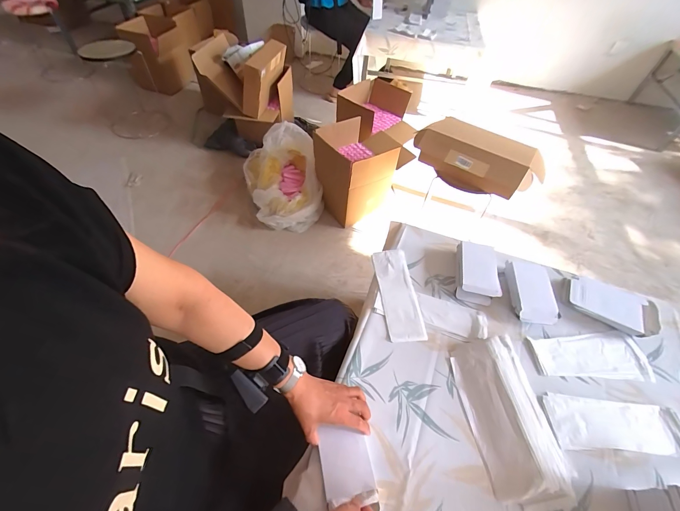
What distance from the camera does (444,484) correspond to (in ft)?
1.757

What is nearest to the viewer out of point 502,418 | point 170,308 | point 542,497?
point 170,308

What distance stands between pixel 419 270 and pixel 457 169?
0.461 meters

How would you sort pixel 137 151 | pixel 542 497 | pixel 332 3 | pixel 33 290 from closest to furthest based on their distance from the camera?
pixel 33 290
pixel 542 497
pixel 137 151
pixel 332 3

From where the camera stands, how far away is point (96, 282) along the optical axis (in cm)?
25.1

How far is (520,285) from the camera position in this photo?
29.91 inches

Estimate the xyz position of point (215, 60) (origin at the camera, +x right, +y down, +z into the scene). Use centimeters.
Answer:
(-68.9, -107.8, 169.5)

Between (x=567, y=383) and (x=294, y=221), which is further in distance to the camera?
(x=294, y=221)

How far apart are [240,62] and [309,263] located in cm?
116.1

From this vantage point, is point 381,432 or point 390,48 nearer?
point 381,432

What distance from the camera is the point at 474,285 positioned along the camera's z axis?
74.8 cm

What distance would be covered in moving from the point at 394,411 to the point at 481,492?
0.613 ft

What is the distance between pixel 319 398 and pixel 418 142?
93.7cm

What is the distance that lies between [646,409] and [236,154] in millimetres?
1980

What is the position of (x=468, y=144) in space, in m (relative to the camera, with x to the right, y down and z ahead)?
(0.445, -0.384, 1.061)

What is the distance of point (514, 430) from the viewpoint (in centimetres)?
57.6

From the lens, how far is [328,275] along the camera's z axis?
1380 mm

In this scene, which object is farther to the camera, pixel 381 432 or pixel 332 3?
pixel 332 3

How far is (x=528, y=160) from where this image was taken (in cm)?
98.8

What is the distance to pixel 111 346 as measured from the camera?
24.7cm

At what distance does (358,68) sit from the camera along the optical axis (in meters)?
2.231

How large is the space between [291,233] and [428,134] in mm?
775

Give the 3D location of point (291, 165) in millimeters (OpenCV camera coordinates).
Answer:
(-260, -479, 1633)
